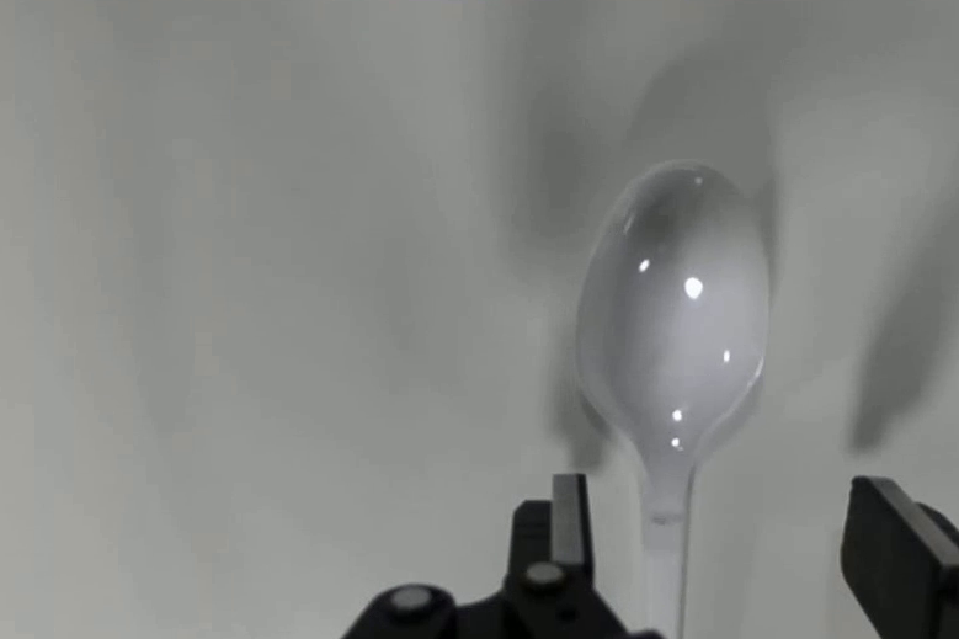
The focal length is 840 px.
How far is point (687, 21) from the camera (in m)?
0.15
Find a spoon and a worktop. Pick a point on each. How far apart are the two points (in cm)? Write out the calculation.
Spoon: at (672, 337), depth ≈ 15.7 cm
Worktop: at (148, 475), depth ≈ 17.1 cm
Difference in the image plane ≈ 10.8 cm
Depth difference = 17.1 - 15.7 = 1.4 cm
Total distance = sqrt(difference in the image plane^2 + depth difference^2) = sqrt(10.8^2 + 1.4^2) = 10.9 cm
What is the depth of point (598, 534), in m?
0.18
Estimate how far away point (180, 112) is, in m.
0.15
